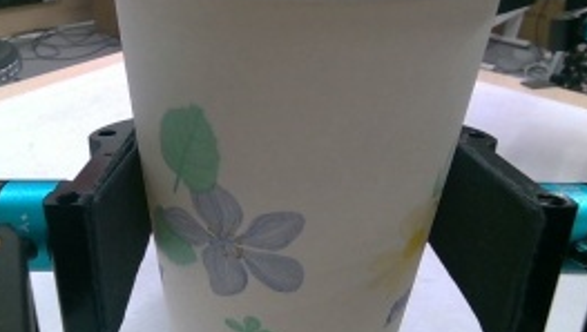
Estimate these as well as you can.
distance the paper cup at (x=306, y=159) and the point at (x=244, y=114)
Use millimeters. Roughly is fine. My estimate is 11 millimetres.
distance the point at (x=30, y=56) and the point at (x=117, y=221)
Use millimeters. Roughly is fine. My estimate is 2466 millimetres.
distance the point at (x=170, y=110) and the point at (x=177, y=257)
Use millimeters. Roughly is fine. My estimate is 29 millimetres.
